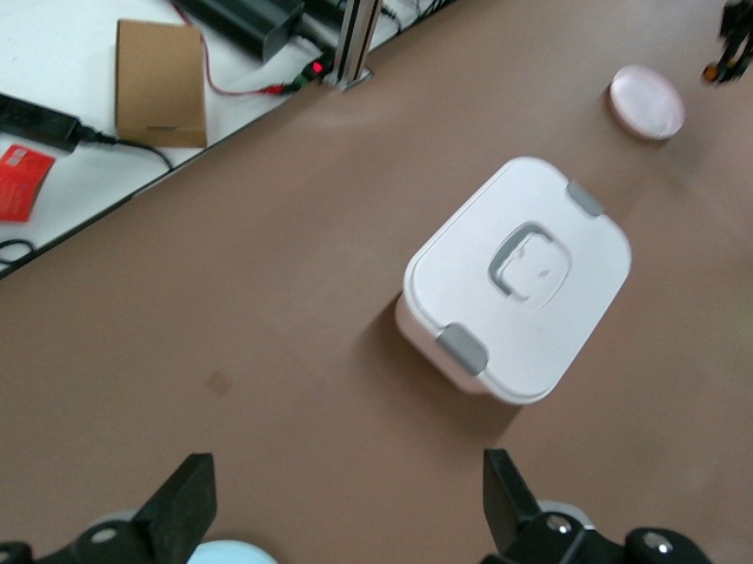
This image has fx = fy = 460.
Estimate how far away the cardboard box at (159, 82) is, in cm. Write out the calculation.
True size: about 11.9 cm
Edge pixels: (117, 82), (202, 82)
Apparent size = 202 - 117 = 85 px
Distance = focal length * true size / apparent size = 460 * 11.9 / 85 = 64.4 cm
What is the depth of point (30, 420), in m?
0.542
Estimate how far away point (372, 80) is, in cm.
85.0
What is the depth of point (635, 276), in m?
0.854
